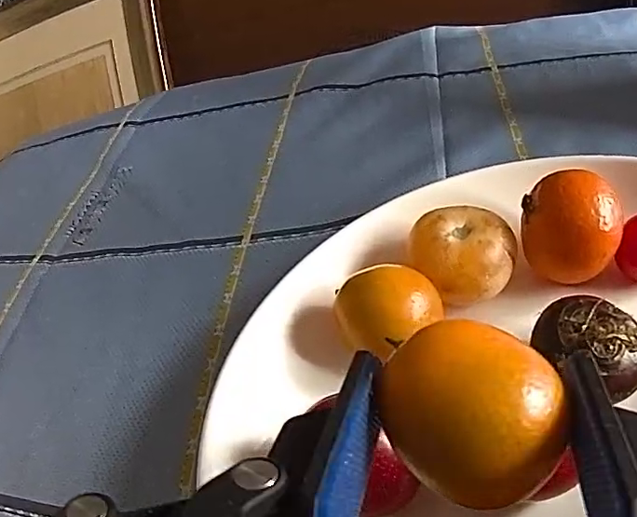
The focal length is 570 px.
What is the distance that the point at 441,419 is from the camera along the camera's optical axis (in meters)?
0.098

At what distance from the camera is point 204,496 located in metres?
0.080

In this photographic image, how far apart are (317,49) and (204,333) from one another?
86.4 centimetres

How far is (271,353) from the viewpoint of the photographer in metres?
0.204

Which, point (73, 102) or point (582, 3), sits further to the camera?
point (73, 102)

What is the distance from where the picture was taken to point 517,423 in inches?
3.69

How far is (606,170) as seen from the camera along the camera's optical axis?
230 millimetres

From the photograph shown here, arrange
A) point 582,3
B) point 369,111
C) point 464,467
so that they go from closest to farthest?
point 464,467 → point 369,111 → point 582,3

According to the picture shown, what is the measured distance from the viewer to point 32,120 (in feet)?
3.446

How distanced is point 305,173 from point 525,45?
8.71 inches

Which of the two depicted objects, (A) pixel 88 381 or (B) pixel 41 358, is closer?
(A) pixel 88 381

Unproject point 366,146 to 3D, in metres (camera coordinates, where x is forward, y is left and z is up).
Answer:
(0.354, -0.029, 0.070)

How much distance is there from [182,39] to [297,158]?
2.583 feet

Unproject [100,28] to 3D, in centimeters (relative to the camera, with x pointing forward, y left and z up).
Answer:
(96.5, 43.4, 41.1)

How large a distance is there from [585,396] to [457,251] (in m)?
0.117

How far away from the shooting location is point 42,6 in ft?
3.180

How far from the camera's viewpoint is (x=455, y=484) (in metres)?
0.098

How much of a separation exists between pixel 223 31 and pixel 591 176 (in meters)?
0.946

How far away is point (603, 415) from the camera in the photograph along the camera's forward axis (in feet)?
0.282

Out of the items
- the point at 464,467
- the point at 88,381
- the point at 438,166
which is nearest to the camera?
the point at 464,467

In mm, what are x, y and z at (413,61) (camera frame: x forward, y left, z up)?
(431, -71, 155)

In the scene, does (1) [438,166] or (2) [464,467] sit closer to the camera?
(2) [464,467]

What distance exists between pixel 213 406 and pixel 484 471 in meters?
0.107
